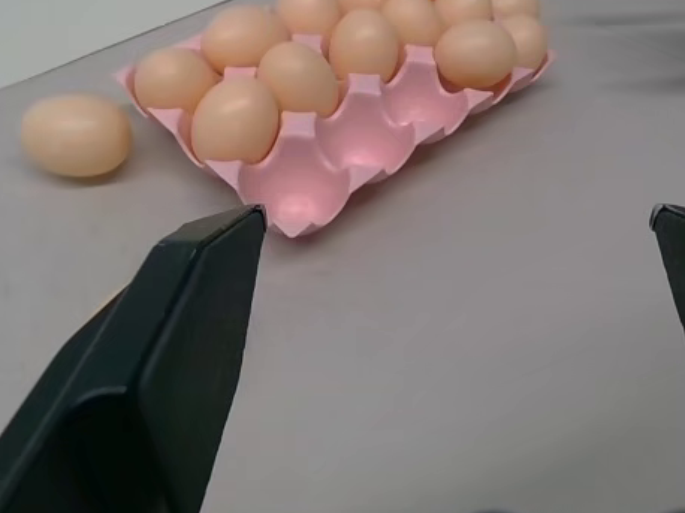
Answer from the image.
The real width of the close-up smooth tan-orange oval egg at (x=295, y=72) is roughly 42 mm.
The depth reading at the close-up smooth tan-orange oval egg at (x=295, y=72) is 284 mm.
